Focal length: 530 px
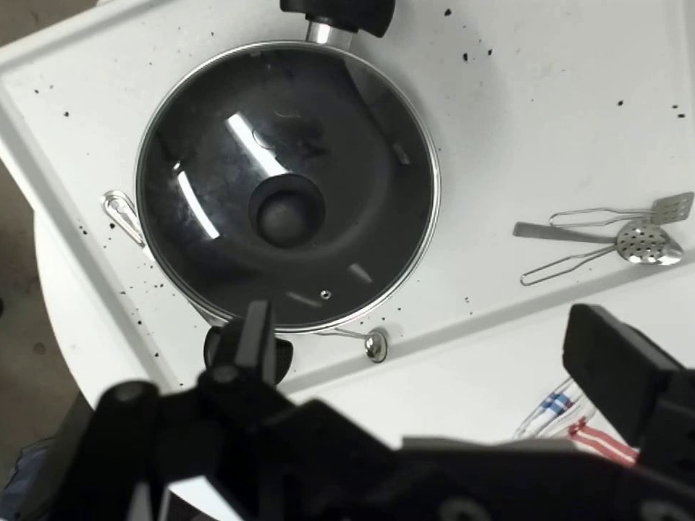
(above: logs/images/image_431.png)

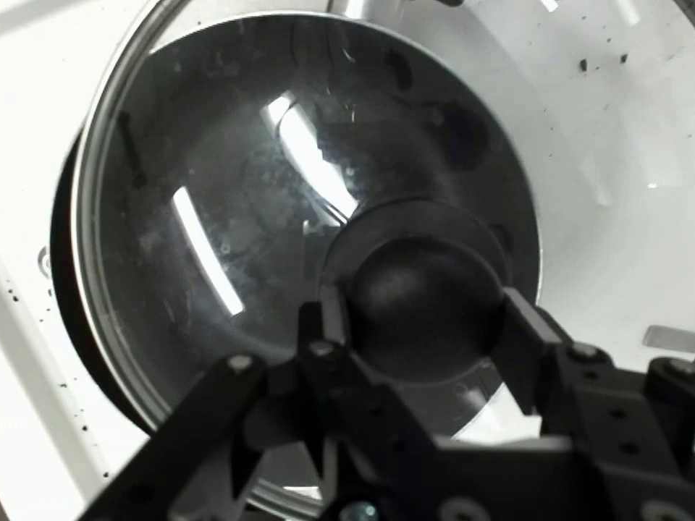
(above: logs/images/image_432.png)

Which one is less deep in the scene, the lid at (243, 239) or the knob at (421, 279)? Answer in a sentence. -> The knob is nearer.
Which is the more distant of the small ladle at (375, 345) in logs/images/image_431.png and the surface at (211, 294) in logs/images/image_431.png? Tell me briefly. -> Probably the small ladle at (375, 345) in logs/images/image_431.png.
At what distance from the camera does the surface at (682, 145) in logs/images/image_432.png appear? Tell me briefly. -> Somewhere near 347 millimeters.
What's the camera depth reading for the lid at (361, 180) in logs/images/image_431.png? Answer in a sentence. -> It's about 513 millimeters away.
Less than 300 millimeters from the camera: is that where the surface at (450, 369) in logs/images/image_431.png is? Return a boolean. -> False
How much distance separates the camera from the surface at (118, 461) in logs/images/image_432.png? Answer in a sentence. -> It's 446 millimeters away.
